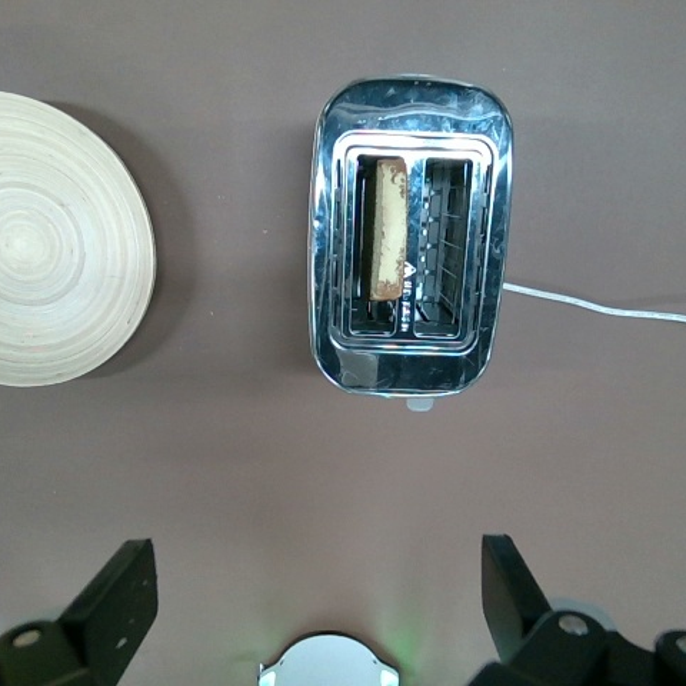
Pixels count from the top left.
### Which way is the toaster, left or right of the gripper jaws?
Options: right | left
right

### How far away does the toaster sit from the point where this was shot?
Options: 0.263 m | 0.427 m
0.427 m

